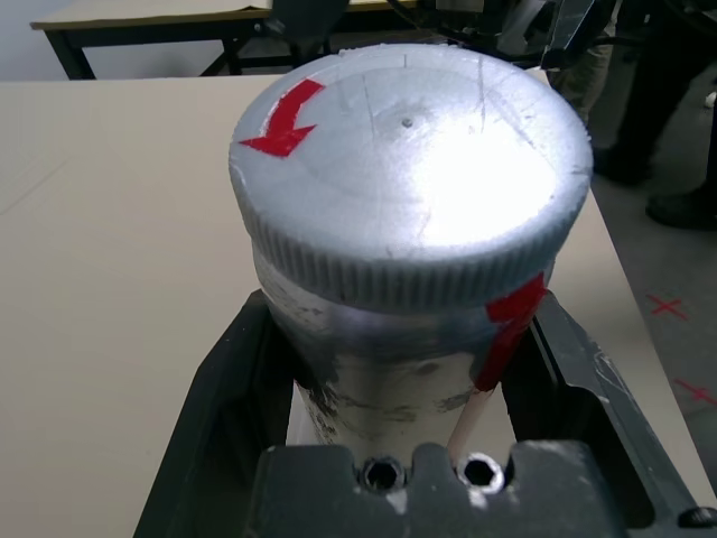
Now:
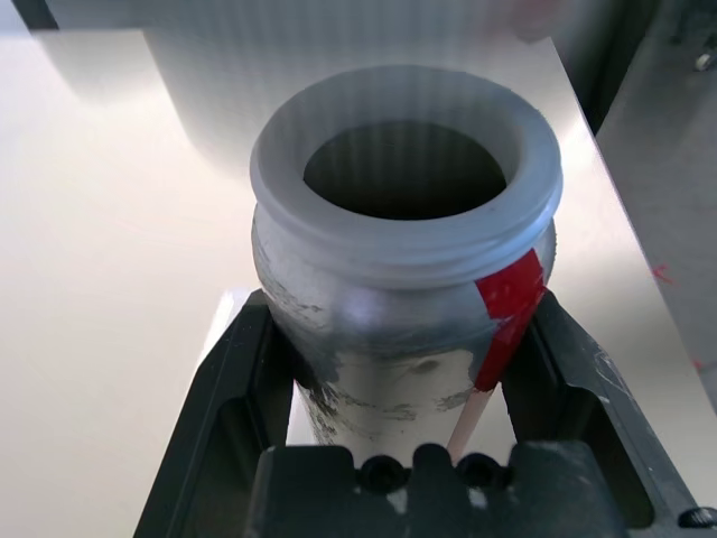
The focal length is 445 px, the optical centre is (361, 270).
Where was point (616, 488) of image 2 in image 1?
on the gripper
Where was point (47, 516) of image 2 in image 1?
[54, 523]
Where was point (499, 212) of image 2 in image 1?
moved
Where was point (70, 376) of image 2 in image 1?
[83, 389]
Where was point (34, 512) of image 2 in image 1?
[42, 519]
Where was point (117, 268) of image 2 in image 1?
[132, 289]
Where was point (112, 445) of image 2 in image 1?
[119, 457]
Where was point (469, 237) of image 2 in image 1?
moved
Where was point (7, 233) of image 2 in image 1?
[33, 254]
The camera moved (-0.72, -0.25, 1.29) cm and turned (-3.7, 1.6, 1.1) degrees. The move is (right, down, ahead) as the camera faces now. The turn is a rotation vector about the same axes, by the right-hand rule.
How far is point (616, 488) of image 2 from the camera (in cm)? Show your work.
Same point in image 1: it moves with the camera, so can't triangulate
Depth ≈ 7.1 cm
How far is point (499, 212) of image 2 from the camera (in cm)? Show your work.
Same point in image 1: it moved, so can't triangulate
Depth ≈ 6.9 cm
